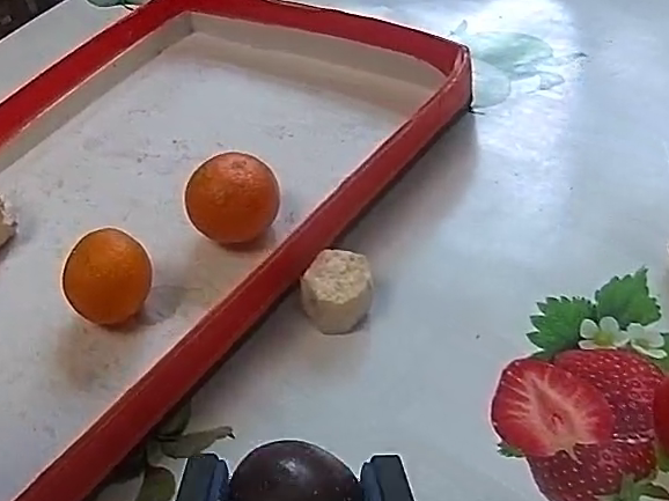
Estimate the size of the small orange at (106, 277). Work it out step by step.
Physical span ~ 3.4 cm
Opposite edges: (84, 317), (130, 236)
Span in the image = sqrt((130 - 84)**2 + (317 - 236)**2) = 93 px
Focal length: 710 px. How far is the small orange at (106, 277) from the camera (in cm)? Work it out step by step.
Distance from the camera = focal length * physical span / span in the image = 710 * 3.4 / 93 = 26.0 cm
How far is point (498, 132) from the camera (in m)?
0.300
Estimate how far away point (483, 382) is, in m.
0.220
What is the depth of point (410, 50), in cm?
31.9
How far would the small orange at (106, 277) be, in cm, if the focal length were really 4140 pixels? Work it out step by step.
Distance from the camera = focal length * physical span / span in the image = 4140 * 3.4 / 93 = 151.4 cm
